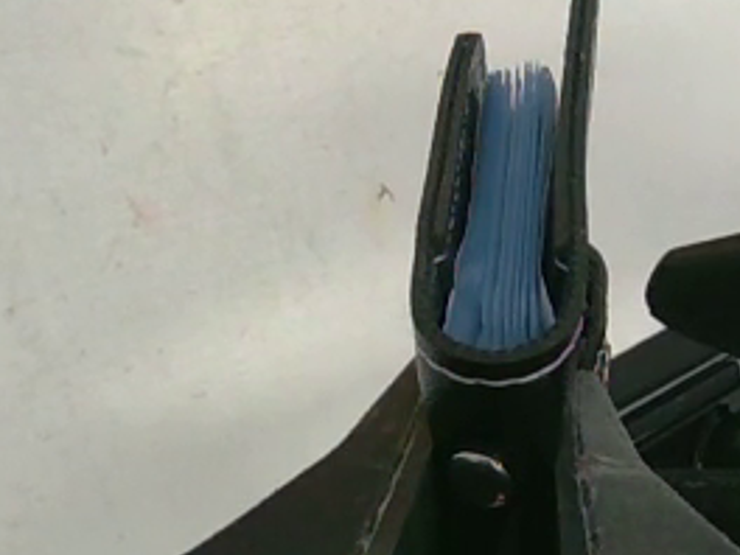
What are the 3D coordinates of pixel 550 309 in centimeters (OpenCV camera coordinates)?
(1.8, 0.3, 10.6)

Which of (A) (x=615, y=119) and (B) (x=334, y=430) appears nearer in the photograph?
(B) (x=334, y=430)

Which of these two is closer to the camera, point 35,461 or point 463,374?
point 463,374

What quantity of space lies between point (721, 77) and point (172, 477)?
369 mm

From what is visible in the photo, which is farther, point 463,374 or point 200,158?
point 200,158

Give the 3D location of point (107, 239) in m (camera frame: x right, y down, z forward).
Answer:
(-0.083, -0.012, 0.372)

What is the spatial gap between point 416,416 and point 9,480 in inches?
10.23

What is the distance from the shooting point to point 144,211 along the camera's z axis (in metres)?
0.381

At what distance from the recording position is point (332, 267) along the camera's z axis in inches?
16.63

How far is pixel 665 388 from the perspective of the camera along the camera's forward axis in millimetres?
529

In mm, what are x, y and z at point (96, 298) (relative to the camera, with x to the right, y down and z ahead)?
(-86, 6, 369)

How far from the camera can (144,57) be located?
0.385m

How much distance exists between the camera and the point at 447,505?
112 mm

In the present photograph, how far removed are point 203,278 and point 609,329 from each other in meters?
0.209

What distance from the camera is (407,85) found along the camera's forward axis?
1.477 feet

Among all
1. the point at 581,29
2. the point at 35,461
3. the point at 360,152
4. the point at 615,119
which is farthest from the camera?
the point at 615,119

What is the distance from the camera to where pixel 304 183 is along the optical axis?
16.44 inches

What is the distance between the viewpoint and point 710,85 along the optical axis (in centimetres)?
57.4

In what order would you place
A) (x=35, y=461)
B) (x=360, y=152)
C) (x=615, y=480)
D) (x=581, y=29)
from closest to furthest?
(x=615, y=480) → (x=581, y=29) → (x=35, y=461) → (x=360, y=152)

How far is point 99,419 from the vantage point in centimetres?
36.7

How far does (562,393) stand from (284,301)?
12.16 inches

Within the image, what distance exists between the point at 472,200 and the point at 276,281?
0.290 m

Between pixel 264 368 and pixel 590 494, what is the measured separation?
1.026 ft
